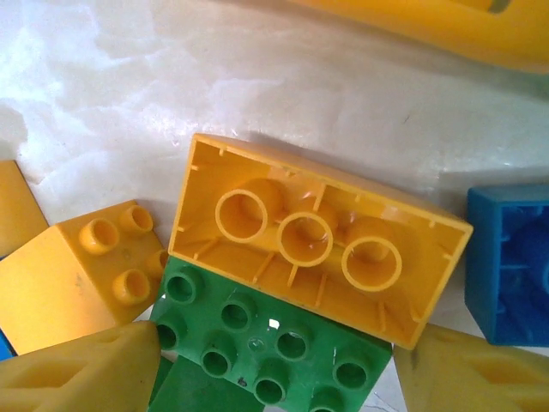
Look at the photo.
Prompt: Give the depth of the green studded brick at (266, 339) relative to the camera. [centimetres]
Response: 9.1 cm.

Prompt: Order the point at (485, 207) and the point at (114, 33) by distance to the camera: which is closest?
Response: The point at (485, 207).

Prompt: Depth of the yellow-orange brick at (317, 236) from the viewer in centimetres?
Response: 8.7 cm.

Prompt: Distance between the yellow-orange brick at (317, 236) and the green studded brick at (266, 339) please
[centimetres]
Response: 3.1 cm.

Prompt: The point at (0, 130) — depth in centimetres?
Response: 11.9 cm.

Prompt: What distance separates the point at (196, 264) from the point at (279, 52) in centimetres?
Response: 6.1 cm.

